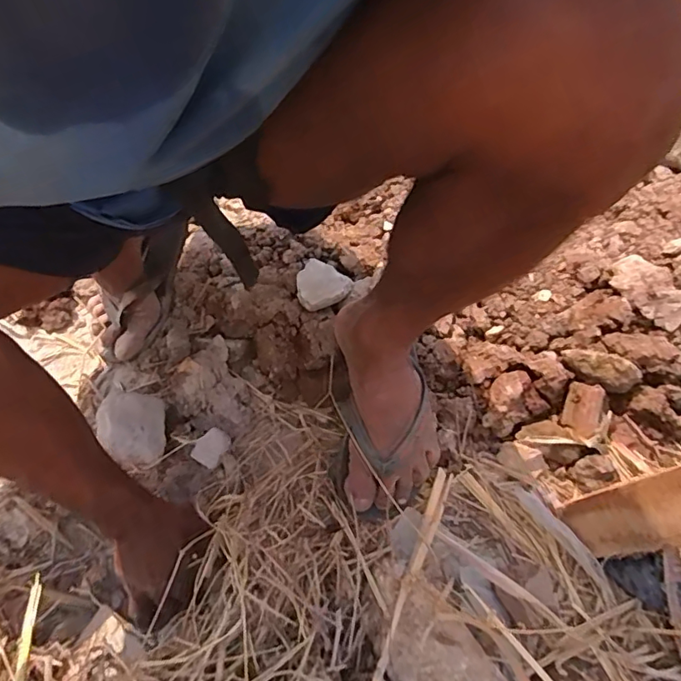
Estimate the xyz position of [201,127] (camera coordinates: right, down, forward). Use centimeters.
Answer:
(-8.2, -12.6, 29.6)

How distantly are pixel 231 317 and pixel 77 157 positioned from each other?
0.423 meters

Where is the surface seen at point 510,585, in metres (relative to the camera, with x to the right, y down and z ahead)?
(0.157, 0.227, 0.539)

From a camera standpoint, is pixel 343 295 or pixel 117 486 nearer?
pixel 117 486

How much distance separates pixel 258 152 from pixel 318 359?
0.284 m

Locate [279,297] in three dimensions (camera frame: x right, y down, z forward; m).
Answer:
(-0.080, -0.058, 0.676)

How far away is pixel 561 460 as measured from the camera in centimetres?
62.1

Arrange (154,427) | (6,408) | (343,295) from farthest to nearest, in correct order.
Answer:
(343,295) → (154,427) → (6,408)

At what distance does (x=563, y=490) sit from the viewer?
62.2 cm

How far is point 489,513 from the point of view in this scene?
60.8 cm

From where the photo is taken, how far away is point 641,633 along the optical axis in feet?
1.778

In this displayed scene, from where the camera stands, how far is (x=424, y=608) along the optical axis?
0.504m

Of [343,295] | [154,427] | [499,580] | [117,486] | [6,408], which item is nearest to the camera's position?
[6,408]

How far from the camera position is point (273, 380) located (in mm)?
655

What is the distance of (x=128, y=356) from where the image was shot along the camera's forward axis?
666 mm

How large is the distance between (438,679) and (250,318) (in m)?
0.413

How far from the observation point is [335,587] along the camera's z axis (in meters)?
0.543

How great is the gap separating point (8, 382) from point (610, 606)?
593 millimetres

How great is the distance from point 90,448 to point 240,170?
0.269 m

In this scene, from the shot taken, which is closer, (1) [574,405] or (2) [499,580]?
(2) [499,580]

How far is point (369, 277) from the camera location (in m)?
0.687

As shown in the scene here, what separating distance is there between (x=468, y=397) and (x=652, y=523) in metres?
0.211
